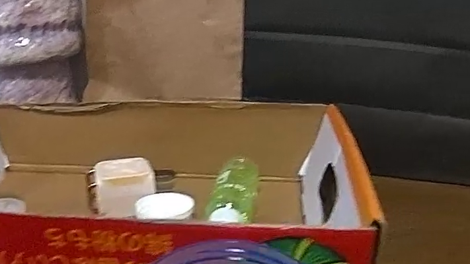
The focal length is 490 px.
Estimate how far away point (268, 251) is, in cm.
16.6
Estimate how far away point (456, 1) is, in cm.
37.9
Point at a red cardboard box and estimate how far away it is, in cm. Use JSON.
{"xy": [60, 261], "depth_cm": 22.0}
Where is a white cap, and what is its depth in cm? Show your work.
Location: (166, 204)
Opposite edges: (135, 206), (194, 206)
Size in pixels = 194 - 135 = 59 px
Actual size ≈ 4.2 cm
Distance from the camera = focal length * actual size / size in pixels = 490 * 4.2 / 59 = 34.9 cm
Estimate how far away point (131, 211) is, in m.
0.363
